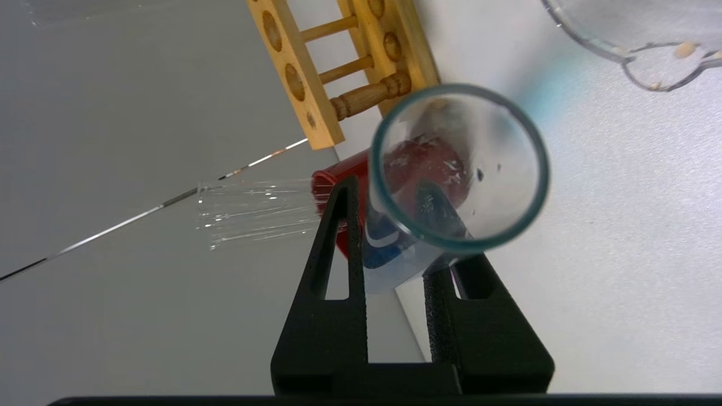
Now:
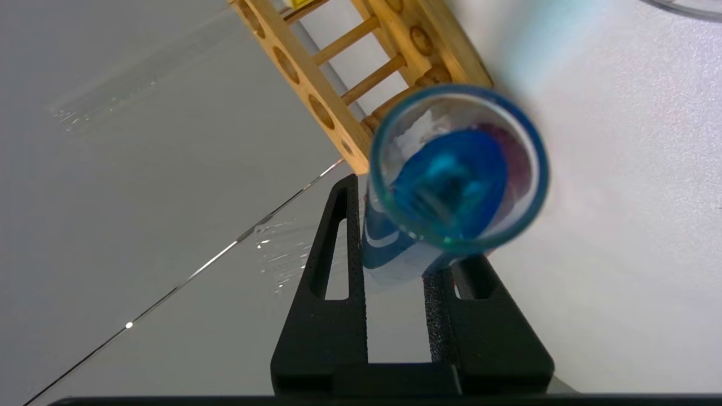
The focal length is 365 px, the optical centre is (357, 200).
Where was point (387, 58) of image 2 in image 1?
[356, 57]
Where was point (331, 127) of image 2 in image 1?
[300, 99]
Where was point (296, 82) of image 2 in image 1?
[277, 50]
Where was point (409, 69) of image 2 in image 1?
[375, 70]
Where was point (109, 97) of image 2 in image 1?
[48, 21]
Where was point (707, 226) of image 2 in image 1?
[580, 238]
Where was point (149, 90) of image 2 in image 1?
[100, 27]
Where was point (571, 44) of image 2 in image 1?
[511, 75]
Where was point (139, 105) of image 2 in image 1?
[84, 40]
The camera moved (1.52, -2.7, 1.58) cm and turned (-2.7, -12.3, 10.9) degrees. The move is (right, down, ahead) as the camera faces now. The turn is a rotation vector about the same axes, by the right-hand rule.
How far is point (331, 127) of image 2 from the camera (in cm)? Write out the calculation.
Same point in image 1: (300, 99)
Lens distortion: small
Without the rotation = (300, 99) rotated by (2.7, 12.3, -10.9) degrees = (359, 87)
Disparity in y = 87 − 127 = -40 px
Pixels from centre = 87 − 200 = -113 px
Depth = (focal length × move down − pixels from centre × move ahead) ÷ disparity = (365 × (-2.7) − (-113) × 1.58) ÷ (-40) = (-985.5 − (-178.54)) ÷ (-40) = -806.96 ÷ (-40) = 20.2 cm
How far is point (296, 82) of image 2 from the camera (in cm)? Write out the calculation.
Same point in image 1: (277, 50)
Lens distortion: small
Without the rotation = (277, 50) rotated by (2.7, 12.3, -10.9) degrees = (327, 45)
Disparity in y = 45 − 82 = -37 px
Pixels from centre = 45 − 200 = -155 px
Depth = (focal length × move down − pixels from centre × move ahead) ÷ disparity = (365 × (-2.7) − (-155) × 1.58) ÷ (-37) = (-985.5 − (-244.9)) ÷ (-37) = -740.6 ÷ (-37) = 20.0 cm
